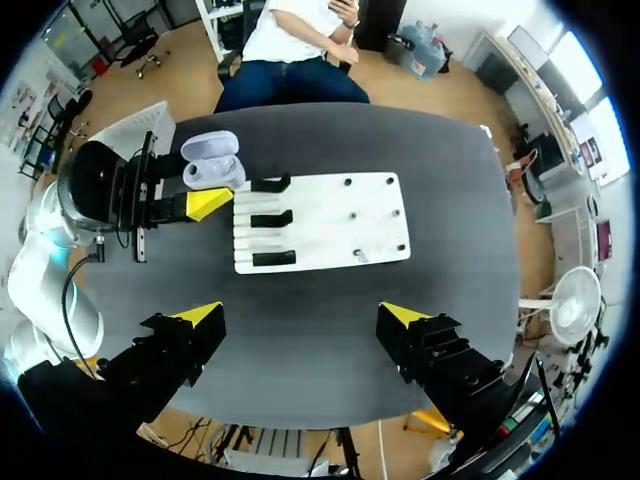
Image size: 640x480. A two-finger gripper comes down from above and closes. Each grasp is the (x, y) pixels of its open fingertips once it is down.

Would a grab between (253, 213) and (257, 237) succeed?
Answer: Yes

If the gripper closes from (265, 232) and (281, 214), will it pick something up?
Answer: No

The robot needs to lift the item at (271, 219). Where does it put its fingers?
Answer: [[272, 212], [273, 235]]

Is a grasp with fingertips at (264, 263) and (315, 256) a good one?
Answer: No

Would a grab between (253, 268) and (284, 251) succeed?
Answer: No

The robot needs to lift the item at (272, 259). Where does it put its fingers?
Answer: [[275, 247], [276, 272]]

